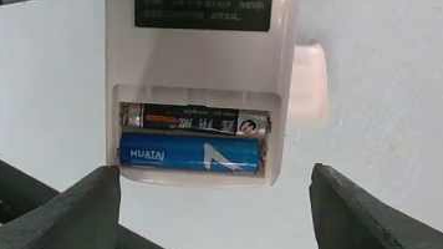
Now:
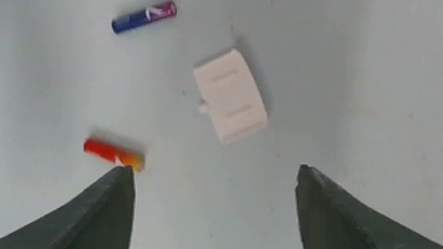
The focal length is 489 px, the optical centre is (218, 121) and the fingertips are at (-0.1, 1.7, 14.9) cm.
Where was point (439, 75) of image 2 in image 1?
out of view
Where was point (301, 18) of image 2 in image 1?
[389, 11]
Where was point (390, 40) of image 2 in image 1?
out of view
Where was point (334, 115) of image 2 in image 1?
[389, 103]
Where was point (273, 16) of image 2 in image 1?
[365, 3]
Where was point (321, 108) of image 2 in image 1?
[380, 96]
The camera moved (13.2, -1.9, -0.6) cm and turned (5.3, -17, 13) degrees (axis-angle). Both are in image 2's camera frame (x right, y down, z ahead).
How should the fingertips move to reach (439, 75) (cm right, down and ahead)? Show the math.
Match in image 1: out of view, so can't triangulate
Estimated depth: about 25.8 cm
Right of the camera: about 11.8 cm
Down from the camera: about -2.5 cm
From the fingertips = (right, down, depth) - fingertips = (11.8, -2.5, 25.8) - (-0.1, 1.7, 14.9) = (11.9, -4.2, 10.9) cm
Between the fingers? no
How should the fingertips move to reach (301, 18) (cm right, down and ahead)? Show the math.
Match in image 1: (389, 11)
Lens distortion: small
Corrected for the turn = (389, 11) rotated by (-5.3, 17, -13) degrees = (539, -14)
Shift in x = 539 - 301 = 238 px
Pixels from centre = 539 - 218 = 321 px
Depth = (focal length * move right - pixels from centre * move ahead) / shift = (489 * 13.2 - 321 * (-0.6)) / 238 = (6454.8 - (-192.6)) / 238 = 6647.4 / 238 = 27.9 cm
Right of the camera = (x - centre x) * depth / focal length = (301 - 218) * 27.9 / 489 = 4.7 cm
Down from the camera = (y - centre y) * depth / focal length = (18 - 121) * 27.9 / 489 = -5.9 cm
From the fingertips = (right, down, depth) - fingertips = (4.7, -5.9, 27.9) - (-0.1, 1.7, 14.9) = (4.8, -7.6, 13.0) cm
Between the fingers? no
